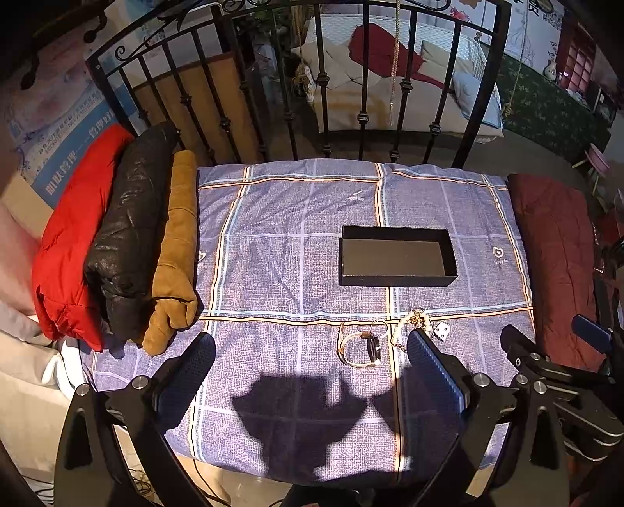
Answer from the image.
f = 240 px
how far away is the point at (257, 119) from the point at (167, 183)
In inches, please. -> 15.9 inches or so.
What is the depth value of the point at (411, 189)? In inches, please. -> It's roughly 18.8 inches from the lens.
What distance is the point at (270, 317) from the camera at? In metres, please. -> About 0.372 metres.
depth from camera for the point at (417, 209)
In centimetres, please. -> Approximately 45.7 centimetres.
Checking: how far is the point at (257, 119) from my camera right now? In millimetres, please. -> Its depth is about 661 millimetres.
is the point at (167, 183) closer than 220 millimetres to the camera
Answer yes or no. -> no
